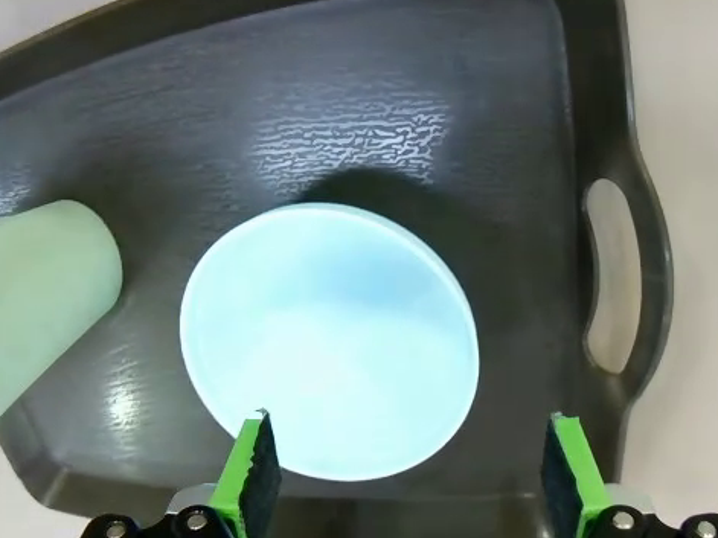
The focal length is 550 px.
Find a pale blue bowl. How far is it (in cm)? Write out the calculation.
Pixel: (326, 342)
Edge pixels: (201, 257), (463, 423)
Size in the image = sqrt((463 - 201)**2 + (423 - 257)**2) = 310 px
Physical size ~ 11.2 cm
Distance from the camera = focal length * physical size / size in the image = 550 * 11.2 / 310 = 19.9 cm
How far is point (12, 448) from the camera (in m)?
0.311
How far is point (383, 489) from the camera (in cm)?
28.9
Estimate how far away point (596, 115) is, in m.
0.195
